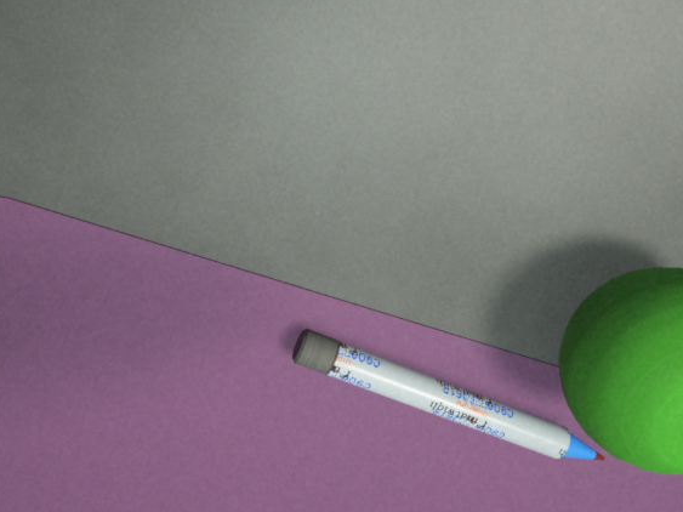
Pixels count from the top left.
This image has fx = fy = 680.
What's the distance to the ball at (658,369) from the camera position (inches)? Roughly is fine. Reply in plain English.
That's 8 inches.
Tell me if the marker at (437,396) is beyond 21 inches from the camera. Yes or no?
no
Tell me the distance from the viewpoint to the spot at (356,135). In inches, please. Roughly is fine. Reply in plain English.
I'd estimate 9 inches.
